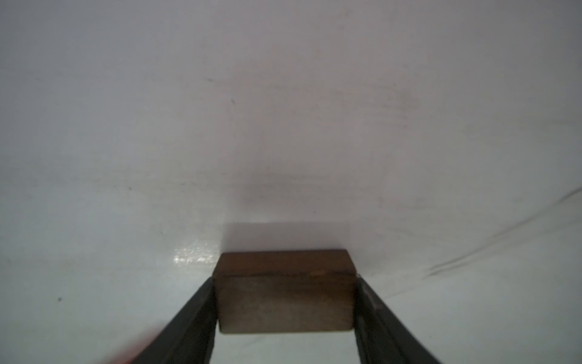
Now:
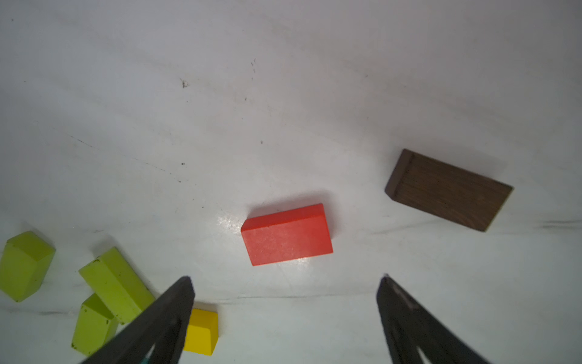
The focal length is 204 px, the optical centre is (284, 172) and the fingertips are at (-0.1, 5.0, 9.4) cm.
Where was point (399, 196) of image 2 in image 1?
[226, 328]
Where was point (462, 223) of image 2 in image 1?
[317, 330]
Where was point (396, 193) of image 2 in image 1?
[221, 325]
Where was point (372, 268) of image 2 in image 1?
out of view
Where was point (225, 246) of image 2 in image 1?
out of view
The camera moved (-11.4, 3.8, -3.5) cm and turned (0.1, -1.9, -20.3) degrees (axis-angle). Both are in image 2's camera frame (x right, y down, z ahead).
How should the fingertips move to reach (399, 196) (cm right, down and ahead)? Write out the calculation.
In image 1: (226, 328)
Lens distortion: small
Without the rotation = (226, 328) rotated by (-0.1, 1.9, 20.3) degrees = (183, 298)
Parallax in x = 183 - 399 = -216 px
Pixels from centre = 183 - 284 = -101 px
Depth = (focal length · move right - pixels from centre · move ahead) / parallax = (204 · (-11.4) - (-101) · (-3.5)) / (-216) = (-2325.6 - 353.5) / (-216) = -2679.1 / (-216) = 12.4 cm
Right of the camera = (x - centre x) · depth / focal length = (399 - 284) · 12.4 / 204 = 7.0 cm
Down from the camera = (y - centre y) · depth / focal length = (196 - 172) · 12.4 / 204 = 1.5 cm
Offset = (right, down, depth) - fingertips = (7.0, 1.5, 12.4) - (-0.1, 5.0, 9.4) = (7.1, -3.5, 3.0) cm
Would the fingertips close on that exact spot? no
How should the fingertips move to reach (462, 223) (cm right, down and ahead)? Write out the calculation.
In image 1: (317, 330)
Lens distortion: small
Without the rotation = (317, 330) rotated by (-0.1, 1.9, 20.3) degrees = (267, 334)
Parallax in x = 267 - 462 = -195 px
Pixels from centre = 267 - 284 = -17 px
Depth = (focal length · move right - pixels from centre · move ahead) / parallax = (204 · (-11.4) - (-17) · (-3.5)) / (-195) = (-2325.6 - 59.5) / (-195) = -2385.1 / (-195) = 12.2 cm
Right of the camera ≈ 10.7 cm
Down from the camera ≈ 2.9 cm
Offset = (right, down, depth) - fingertips = (10.7, 2.9, 12.2) - (-0.1, 5.0, 9.4) = (10.8, -2.1, 2.8) cm
Would the fingertips close on that exact spot? no
